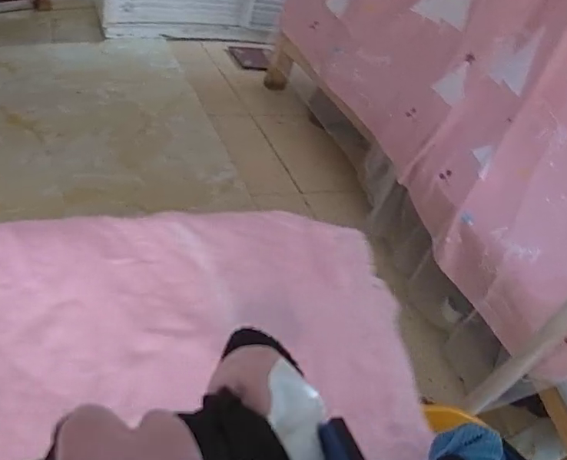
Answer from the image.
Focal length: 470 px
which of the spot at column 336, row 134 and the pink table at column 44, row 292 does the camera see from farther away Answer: The spot at column 336, row 134
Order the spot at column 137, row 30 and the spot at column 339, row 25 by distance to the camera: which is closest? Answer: The spot at column 339, row 25
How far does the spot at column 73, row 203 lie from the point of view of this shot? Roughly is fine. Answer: 4 feet
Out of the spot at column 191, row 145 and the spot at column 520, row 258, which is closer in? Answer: The spot at column 520, row 258
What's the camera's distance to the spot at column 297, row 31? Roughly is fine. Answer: 6 feet
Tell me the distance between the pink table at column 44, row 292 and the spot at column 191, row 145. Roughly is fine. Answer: 5 feet
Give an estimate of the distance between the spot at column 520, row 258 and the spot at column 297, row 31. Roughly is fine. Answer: 4 feet
